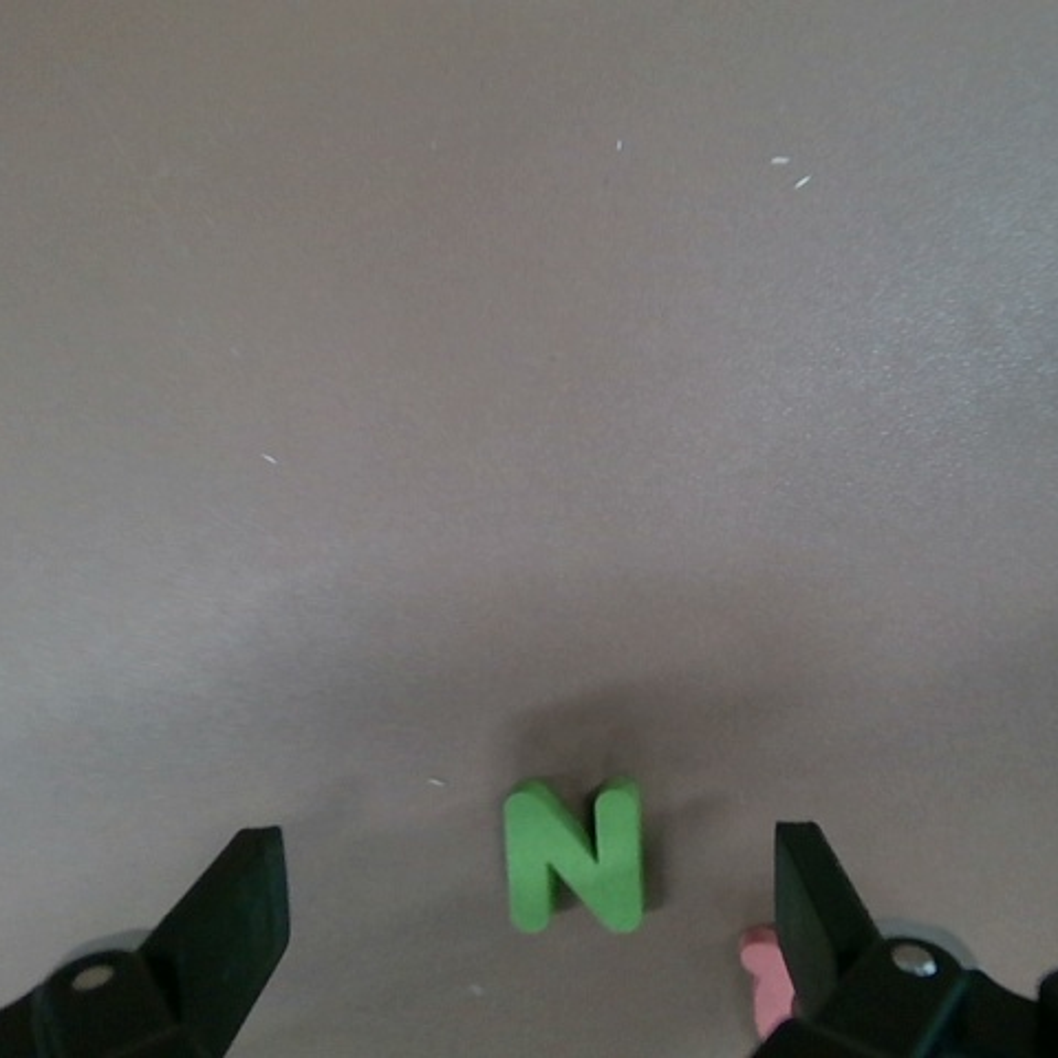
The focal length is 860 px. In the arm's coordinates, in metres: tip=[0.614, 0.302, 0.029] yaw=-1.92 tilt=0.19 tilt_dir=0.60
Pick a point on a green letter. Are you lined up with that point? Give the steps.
Green letter: at (549, 849)
Where the gripper would land: (553, 803)
Gap right in the picture ≈ -0.001 m
Gap up in the picture ≈ -0.010 m
Picture right, in the arm's axes = (cos(yaw), sin(yaw)) = (cos(-1.92), sin(-1.92)) = (-0.342, -0.940)
Picture up, in the arm's axes = (-sin(yaw), cos(yaw)) = (0.940, -0.342)
Move = gap right * picture right + gap up * picture up = -0.001 * (-0.342, -0.940) + (-0.010) * (0.940, -0.342) = (-0.009, 0.004) m
Goal = tip + move = (0.614, 0.302) + (-0.009, 0.004) = (0.605, 0.306) m
Distance to move = sqrt((-0.009)^2 + 0.004^2) = 0.010 m
Lined up (within 0.02 m)? 0.010 < 0.02, so yes
